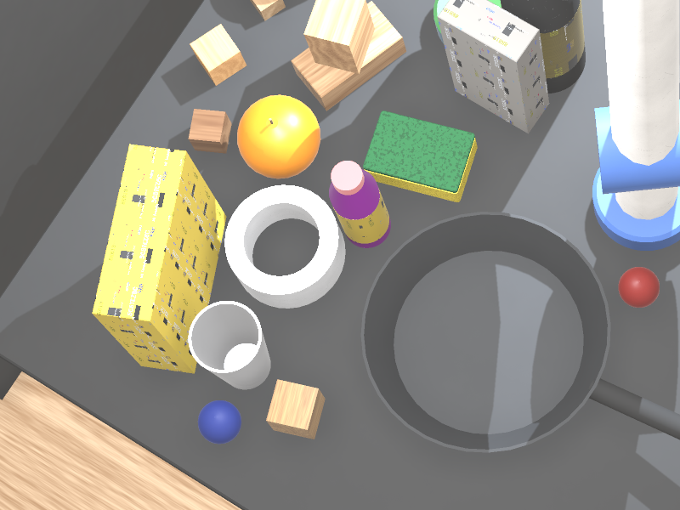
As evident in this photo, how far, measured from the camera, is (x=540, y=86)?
2.028 m

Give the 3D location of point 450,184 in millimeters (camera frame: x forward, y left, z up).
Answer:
(2045, -110, 69)

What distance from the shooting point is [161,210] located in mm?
1912

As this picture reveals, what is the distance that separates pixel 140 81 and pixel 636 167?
0.980m

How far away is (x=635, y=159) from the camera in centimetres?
185.9

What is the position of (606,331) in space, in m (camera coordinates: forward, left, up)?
(1.969, -0.254, -0.072)

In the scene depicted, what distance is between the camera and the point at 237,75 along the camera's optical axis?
2.154 meters

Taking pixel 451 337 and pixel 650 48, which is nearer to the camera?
pixel 650 48

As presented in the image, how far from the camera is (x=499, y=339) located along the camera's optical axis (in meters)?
2.023

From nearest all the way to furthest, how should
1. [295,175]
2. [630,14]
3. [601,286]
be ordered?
[630,14] → [601,286] → [295,175]

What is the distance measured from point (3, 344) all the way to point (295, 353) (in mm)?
301

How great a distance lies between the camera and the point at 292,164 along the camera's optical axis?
205.7 cm

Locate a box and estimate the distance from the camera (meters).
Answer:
(495, 60), 1.946 meters

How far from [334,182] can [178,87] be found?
0.958 feet

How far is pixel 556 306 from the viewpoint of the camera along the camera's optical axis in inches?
79.71

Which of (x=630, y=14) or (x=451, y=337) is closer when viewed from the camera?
(x=630, y=14)

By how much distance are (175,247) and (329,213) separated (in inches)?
7.19

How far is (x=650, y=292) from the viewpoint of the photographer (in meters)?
1.985
